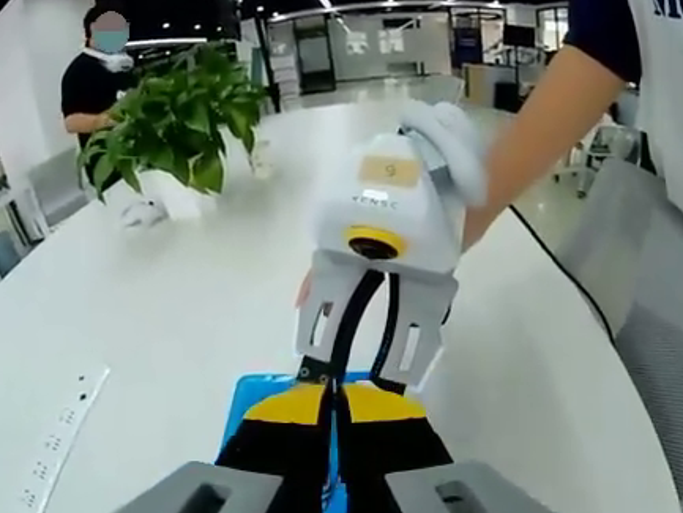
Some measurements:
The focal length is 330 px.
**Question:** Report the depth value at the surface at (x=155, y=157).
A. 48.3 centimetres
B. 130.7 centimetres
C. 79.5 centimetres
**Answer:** A

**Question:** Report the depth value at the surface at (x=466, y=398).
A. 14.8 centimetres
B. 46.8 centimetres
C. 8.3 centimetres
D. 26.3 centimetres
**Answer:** D

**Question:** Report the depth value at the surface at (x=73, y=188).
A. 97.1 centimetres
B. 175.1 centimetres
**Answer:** B

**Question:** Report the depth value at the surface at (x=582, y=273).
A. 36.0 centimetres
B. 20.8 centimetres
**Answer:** A

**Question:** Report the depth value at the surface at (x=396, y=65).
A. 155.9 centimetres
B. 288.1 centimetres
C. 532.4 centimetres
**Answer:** C

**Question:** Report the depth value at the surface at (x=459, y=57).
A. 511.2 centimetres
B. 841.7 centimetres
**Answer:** A

